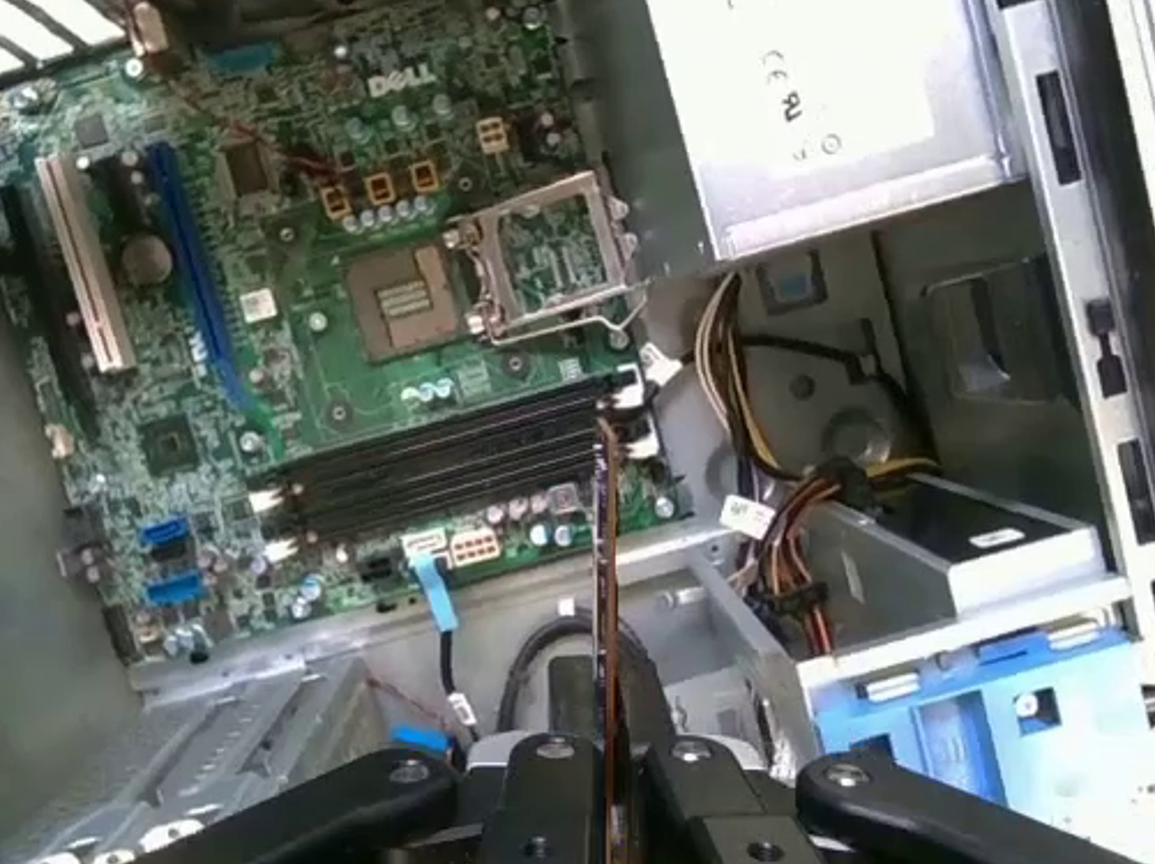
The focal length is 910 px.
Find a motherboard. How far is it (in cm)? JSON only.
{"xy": [263, 316], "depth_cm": 36.7}
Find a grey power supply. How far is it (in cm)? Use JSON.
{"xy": [814, 38], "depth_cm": 22.3}
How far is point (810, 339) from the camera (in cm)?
38.0
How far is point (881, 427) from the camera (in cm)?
38.3
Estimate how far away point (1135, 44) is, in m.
0.21
